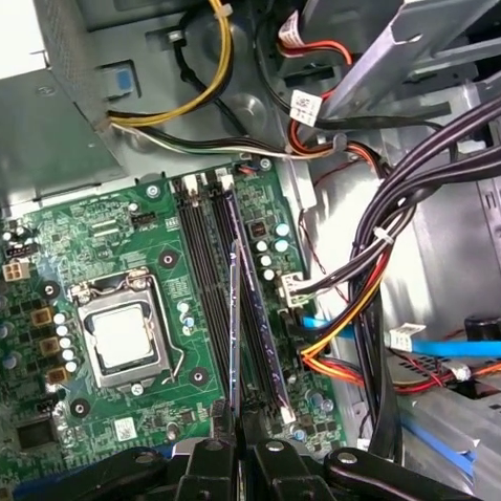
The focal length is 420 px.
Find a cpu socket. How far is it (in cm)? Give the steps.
Position in the image: (121, 307)
Edges: (113, 275), (145, 387)
Apparent size = √((145 − 113)² + (387 − 275)²) = 116 px
Real size ≈ 7.1 cm
Distance from the camera = focal length × real size / apparent size = 420 × 7.1 / 116 = 25.7 cm
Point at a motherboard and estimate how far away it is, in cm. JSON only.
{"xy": [69, 339], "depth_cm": 25.2}
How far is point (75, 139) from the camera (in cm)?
18.1
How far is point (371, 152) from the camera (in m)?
0.23
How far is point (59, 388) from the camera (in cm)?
25.5
